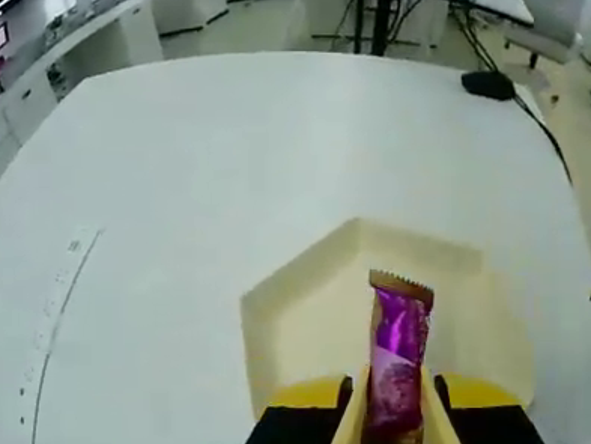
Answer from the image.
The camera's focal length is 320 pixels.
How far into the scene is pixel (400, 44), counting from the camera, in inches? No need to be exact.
90 in

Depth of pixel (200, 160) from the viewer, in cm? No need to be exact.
39 cm

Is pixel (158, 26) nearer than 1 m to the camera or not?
no

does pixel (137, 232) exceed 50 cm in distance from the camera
no

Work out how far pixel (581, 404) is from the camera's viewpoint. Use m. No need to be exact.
0.15 m

